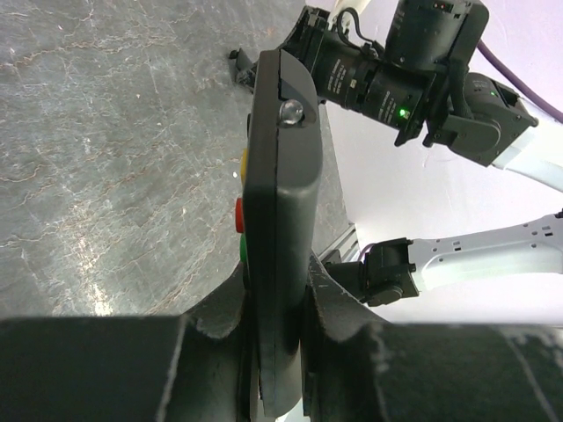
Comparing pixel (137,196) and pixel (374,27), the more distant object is pixel (374,27).
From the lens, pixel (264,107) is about 78 mm away.
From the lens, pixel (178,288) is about 271 mm away.
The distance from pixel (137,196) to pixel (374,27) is 708 mm.
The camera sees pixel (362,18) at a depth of 758 mm.
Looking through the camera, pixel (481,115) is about 301 mm away.
